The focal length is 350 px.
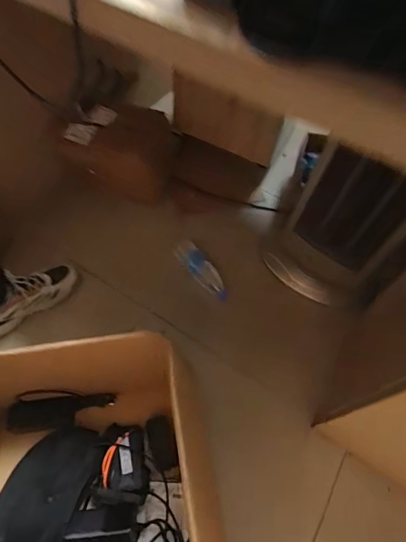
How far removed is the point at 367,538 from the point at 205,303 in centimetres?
69.2

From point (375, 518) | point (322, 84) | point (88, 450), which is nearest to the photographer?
point (322, 84)

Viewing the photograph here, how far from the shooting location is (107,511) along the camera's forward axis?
69.2cm

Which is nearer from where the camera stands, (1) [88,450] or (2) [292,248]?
(1) [88,450]

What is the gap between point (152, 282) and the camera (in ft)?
3.42

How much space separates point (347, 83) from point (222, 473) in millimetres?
953

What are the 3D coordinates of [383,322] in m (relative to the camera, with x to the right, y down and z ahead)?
(0.448, 0.127, 0.869)

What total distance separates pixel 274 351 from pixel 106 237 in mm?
589

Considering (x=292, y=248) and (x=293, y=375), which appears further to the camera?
(x=292, y=248)

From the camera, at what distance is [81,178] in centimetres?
104.0

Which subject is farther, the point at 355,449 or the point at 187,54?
the point at 355,449

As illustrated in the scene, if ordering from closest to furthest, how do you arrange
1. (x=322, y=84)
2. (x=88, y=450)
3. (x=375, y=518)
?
(x=322, y=84), (x=88, y=450), (x=375, y=518)

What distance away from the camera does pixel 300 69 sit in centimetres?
28.3

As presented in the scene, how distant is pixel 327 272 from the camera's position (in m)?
0.98

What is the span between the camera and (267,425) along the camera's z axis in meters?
0.95

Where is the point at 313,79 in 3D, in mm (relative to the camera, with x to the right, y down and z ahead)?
(93, -161, 295)

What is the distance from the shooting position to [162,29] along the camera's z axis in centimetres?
30.8

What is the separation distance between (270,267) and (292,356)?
11.02 inches

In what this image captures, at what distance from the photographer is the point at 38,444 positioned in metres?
0.76

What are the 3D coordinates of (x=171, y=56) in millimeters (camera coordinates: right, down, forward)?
(-29, -200, 327)

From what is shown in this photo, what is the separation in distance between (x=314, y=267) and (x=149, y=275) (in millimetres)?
483

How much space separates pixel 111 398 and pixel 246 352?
37.5 cm

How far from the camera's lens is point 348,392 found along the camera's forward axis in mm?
908
